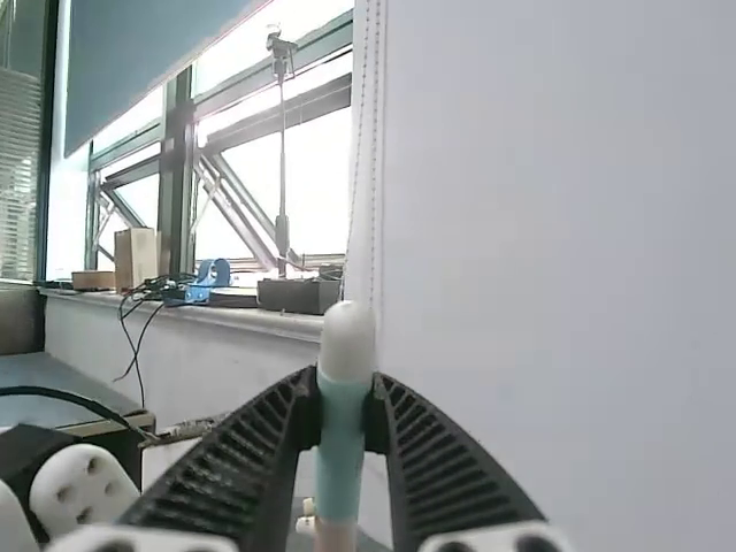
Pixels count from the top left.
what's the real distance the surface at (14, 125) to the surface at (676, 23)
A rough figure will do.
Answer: 241 centimetres
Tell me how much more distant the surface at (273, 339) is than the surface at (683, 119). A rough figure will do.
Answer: 41 centimetres
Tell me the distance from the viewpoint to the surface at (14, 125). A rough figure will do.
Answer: 208 centimetres
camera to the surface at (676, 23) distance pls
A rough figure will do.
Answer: 41 centimetres
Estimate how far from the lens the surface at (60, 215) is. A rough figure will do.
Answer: 207 centimetres
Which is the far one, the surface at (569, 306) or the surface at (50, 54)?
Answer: the surface at (50, 54)
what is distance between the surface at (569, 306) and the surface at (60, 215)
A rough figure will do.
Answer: 217 centimetres
